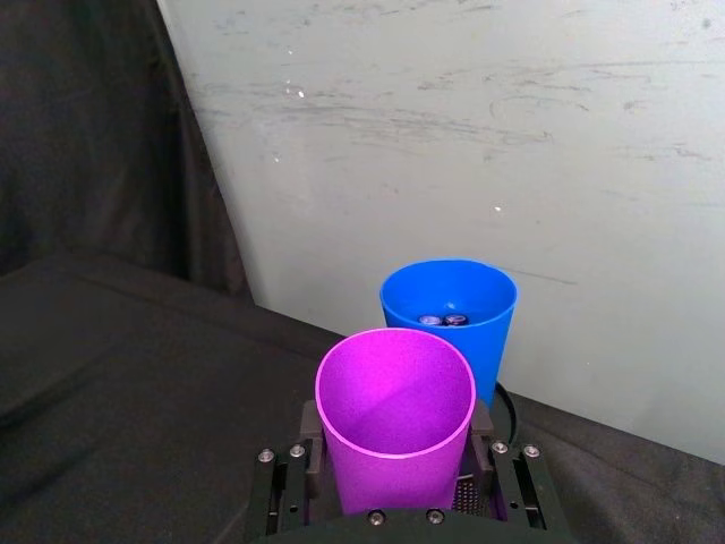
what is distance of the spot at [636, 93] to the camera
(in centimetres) 43 cm
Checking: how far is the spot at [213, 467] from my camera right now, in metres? 0.35 m
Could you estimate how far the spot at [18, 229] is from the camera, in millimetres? 659 mm
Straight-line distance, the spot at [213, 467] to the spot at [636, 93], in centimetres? 51 cm
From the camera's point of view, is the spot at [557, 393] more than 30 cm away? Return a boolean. true
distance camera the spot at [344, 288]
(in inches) 33 in
